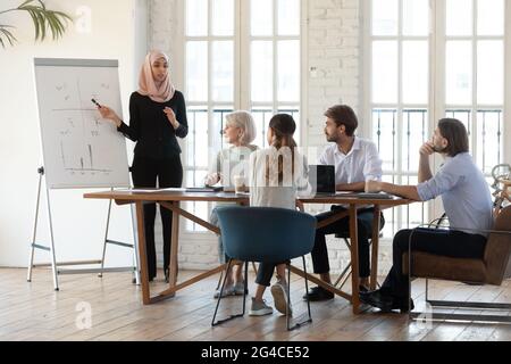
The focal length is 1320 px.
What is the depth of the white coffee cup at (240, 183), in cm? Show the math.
Endpoints: (240, 175), (240, 193)
True span ~ 10.8 cm
Span in the image = 193 - 175 = 18 px
Distance = focal length * true span / span in the image = 1320 * 10.8 / 18 = 792.0 cm
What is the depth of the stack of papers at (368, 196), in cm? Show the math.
Endpoints: (335, 195), (394, 196)
True span ~ 34.9 cm
Span in the image = sqrt((394 - 335)**2 + (196 - 195)**2) = 59 px
Distance = focal length * true span / span in the image = 1320 * 34.9 / 59 = 780.8 cm
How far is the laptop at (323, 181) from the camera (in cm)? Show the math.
Endpoints: (321, 164), (321, 194)
True span ~ 17.9 cm
Span in the image = 194 - 164 = 30 px
Distance = focal length * true span / span in the image = 1320 * 17.9 / 30 = 787.6 cm
